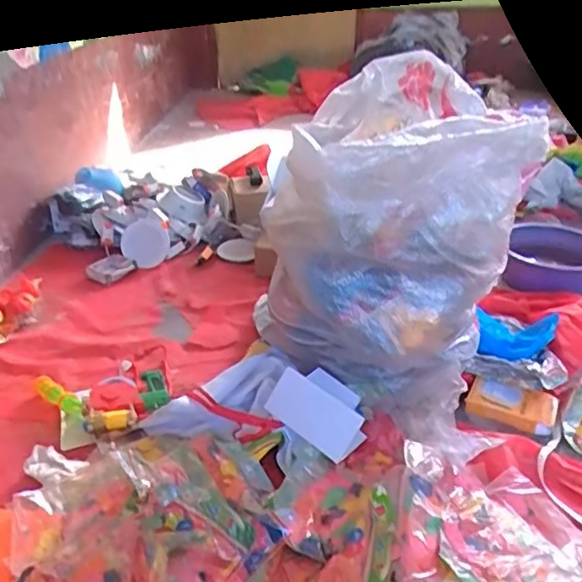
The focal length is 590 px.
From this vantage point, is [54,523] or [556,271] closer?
[54,523]

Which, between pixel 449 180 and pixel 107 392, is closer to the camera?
pixel 449 180

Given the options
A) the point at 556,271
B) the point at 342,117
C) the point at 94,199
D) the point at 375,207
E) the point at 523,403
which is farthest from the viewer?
the point at 94,199

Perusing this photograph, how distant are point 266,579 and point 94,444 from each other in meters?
0.438

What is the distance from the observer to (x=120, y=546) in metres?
0.855

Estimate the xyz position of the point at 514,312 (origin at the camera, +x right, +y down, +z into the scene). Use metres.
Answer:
(0.539, 0.052, 1.417)

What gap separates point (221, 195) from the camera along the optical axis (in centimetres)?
183.4

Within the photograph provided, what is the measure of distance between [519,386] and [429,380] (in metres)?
0.217

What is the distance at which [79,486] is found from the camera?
1006 millimetres

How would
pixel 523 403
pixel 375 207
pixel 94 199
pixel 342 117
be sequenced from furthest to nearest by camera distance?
pixel 94 199
pixel 523 403
pixel 342 117
pixel 375 207

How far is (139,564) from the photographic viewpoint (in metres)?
0.821

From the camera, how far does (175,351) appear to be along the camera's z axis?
138.0 cm

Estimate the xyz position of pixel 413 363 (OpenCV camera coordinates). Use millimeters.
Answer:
(223, 133, 1065)

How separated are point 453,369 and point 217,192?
107.7 cm

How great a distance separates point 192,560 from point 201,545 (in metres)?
0.024

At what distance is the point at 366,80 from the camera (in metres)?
1.014

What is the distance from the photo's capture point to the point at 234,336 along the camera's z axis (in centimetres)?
142.3

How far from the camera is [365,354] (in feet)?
3.460

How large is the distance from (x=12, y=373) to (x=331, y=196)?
92.9 centimetres

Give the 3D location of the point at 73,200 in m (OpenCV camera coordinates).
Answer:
(-0.672, -0.280, 1.813)

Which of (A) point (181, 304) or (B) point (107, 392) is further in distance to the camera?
(A) point (181, 304)

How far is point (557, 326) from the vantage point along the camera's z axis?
1.227 metres

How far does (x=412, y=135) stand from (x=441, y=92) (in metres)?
0.217
